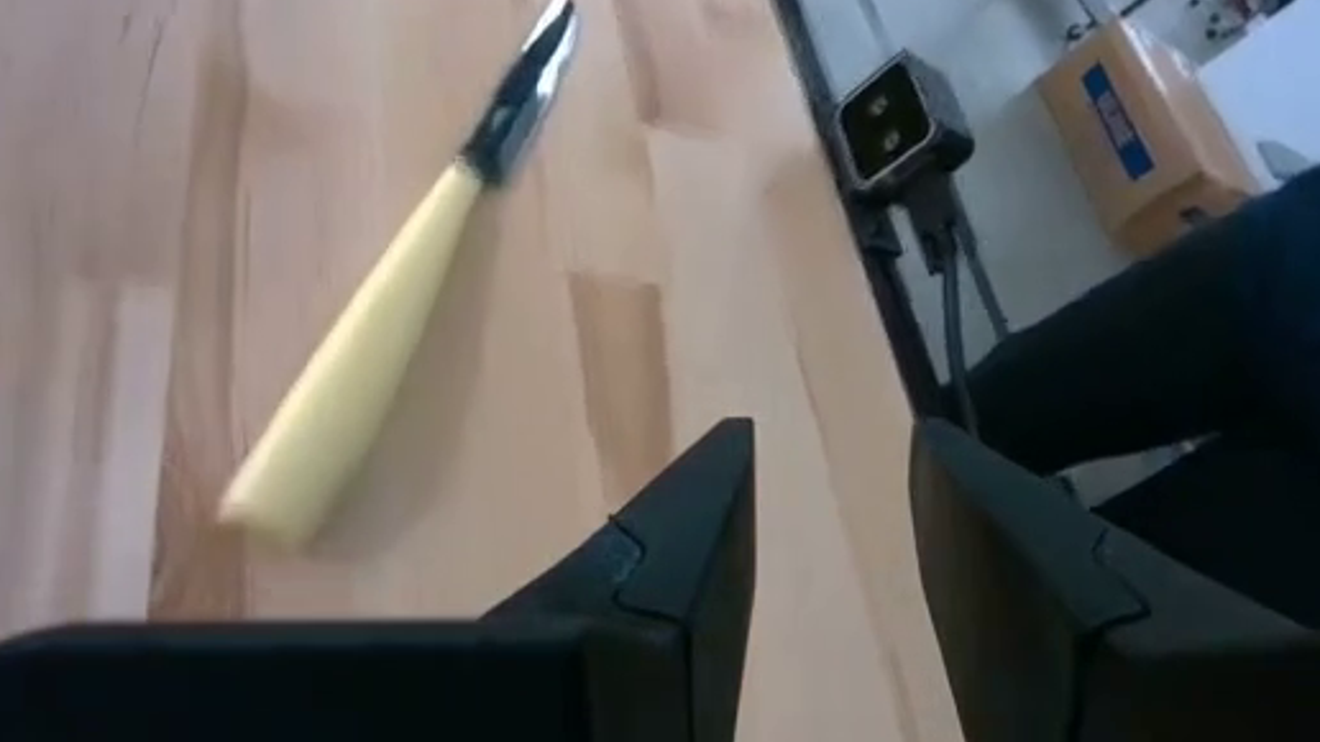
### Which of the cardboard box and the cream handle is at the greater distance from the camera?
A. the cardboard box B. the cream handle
A

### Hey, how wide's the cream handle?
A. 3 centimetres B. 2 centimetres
B

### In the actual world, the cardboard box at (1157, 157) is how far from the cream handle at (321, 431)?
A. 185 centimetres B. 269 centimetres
B

